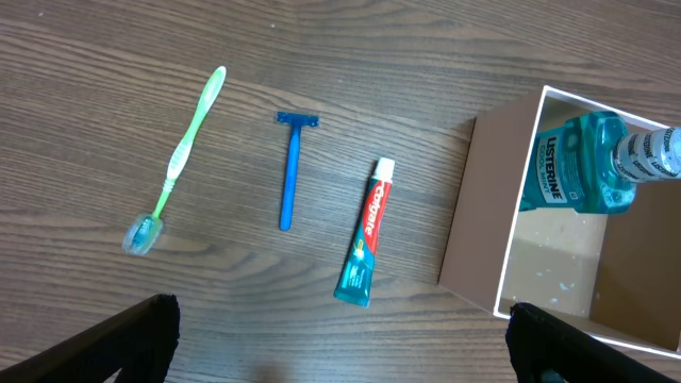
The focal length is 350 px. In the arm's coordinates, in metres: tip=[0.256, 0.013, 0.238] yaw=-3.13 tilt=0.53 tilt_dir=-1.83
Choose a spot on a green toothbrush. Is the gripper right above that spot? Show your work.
Green toothbrush: pixel (143, 234)
Going straight down, the gripper lands at: (300, 239)
Error right in the image ≈ -0.138 m
Error up in the image ≈ 0.006 m
Image right, in the arm's axes = (cos(yaw), sin(yaw)) = (cos(-3.13), sin(-3.13)) = (-1.000, -0.012)
Image up, in the arm's axes = (-sin(yaw), cos(yaw)) = (0.012, -1.000)
Move = error right × image right + error up × image up = -0.138 × (-1.000, -0.012) + 0.006 × (0.012, -1.000) = (0.138, -0.004) m
Goal = tip + move = (0.256, 0.013) + (0.138, -0.004) = (0.394, 0.009) m
Distance to move = √(0.138² + (-0.004)²) = 0.138 m
Lined up (within 0.02 m)? 0.138 ≥ 0.02, so no
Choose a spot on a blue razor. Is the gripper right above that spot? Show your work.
Blue razor: pixel (299, 120)
Going straight down, the gripper lands at: (300, 239)
Error right in the image ≈ -0.004 m
Error up in the image ≈ 0.115 m
Image right, in the arm's axes = (cos(yaw), sin(yaw)) = (cos(-3.13), sin(-3.13)) = (-1.000, -0.012)
Image up, in the arm's axes = (-sin(yaw), cos(yaw)) = (0.012, -1.000)
Move = error right × image right + error up × image up = -0.004 × (-1.000, -0.012) + 0.115 × (0.012, -1.000) = (0.005, -0.115) m
Goal = tip + move = (0.256, 0.013) + (0.005, -0.115) = (0.261, -0.102) m
Distance to move = √(0.005² + (-0.115)²) = 0.115 m
Lined up (within 0.02 m)? 0.115 ≥ 0.02, so no
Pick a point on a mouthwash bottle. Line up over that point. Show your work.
Mouthwash bottle: pixel (592, 160)
Going straight down, the gripper lands at: (300, 239)
Error right in the image ≈ 0.197 m
Error up in the image ≈ 0.067 m
Image right, in the arm's axes = (cos(yaw), sin(yaw)) = (cos(-3.13), sin(-3.13)) = (-1.000, -0.012)
Image up, in the arm's axes = (-sin(yaw), cos(yaw)) = (0.012, -1.000)
Move = error right × image right + error up × image up = 0.197 × (-1.000, -0.012) + 0.067 × (0.012, -1.000) = (-0.196, -0.069) m
Goal = tip + move = (0.256, 0.013) + (-0.196, -0.069) = (0.060, -0.056) m
Distance to move = √((-0.196)² + (-0.069)²) = 0.208 m
Lined up before the move (within 0.02 m)? 0.208 ≥ 0.02, so no
